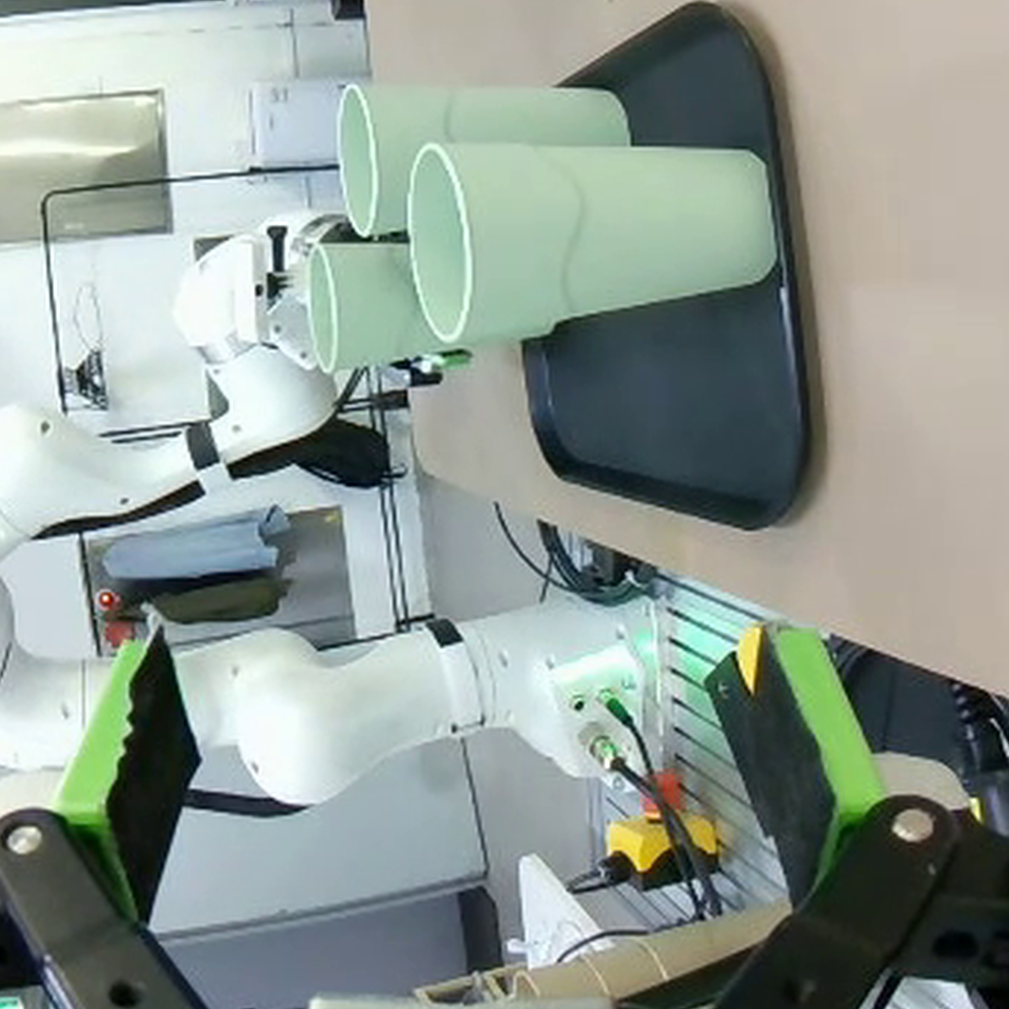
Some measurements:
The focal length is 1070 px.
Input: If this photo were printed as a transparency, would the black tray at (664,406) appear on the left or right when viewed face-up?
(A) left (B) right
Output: (B)
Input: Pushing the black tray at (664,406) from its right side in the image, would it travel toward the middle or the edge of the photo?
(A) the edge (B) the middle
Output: (B)
